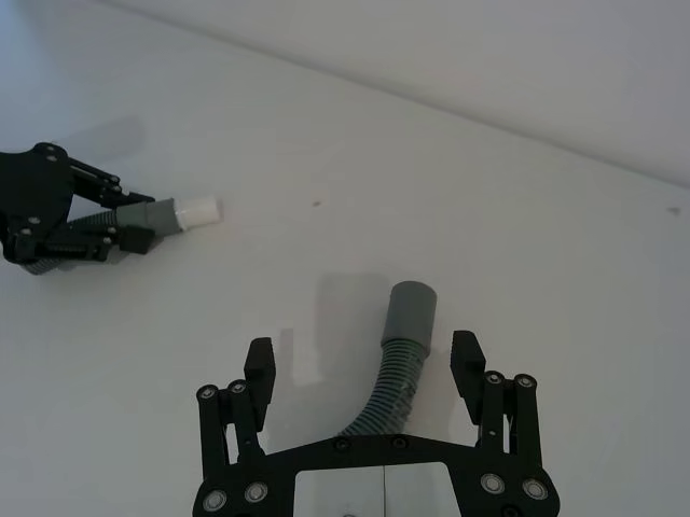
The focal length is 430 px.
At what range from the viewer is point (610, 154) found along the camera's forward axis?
0.383m

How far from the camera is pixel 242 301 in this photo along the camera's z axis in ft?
0.876

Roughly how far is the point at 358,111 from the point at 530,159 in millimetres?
163

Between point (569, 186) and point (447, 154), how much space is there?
4.06 inches

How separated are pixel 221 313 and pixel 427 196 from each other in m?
0.179

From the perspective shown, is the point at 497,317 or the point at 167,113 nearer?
the point at 497,317

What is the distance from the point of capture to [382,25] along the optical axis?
1.290ft

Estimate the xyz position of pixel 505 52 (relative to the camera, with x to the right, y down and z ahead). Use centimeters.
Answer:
(13.5, -17.6, 35.8)

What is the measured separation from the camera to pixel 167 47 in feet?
1.568

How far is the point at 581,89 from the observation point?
0.352m

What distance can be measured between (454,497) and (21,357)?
0.261m

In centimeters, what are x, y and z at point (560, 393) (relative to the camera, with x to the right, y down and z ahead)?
(12.1, 7.7, 23.9)

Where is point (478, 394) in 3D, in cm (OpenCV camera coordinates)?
(4.6, 4.8, 14.8)

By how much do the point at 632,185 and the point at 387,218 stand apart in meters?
0.212

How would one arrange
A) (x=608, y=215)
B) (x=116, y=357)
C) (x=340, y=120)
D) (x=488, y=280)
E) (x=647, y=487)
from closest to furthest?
1. (x=647, y=487)
2. (x=116, y=357)
3. (x=488, y=280)
4. (x=608, y=215)
5. (x=340, y=120)

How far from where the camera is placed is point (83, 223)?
273 millimetres

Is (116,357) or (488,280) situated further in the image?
(488,280)

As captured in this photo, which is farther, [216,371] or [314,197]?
[314,197]

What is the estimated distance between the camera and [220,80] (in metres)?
0.436

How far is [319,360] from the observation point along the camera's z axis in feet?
0.789

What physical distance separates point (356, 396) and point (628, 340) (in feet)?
0.568

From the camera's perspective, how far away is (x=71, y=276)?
0.281 m

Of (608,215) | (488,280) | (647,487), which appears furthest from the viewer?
(608,215)
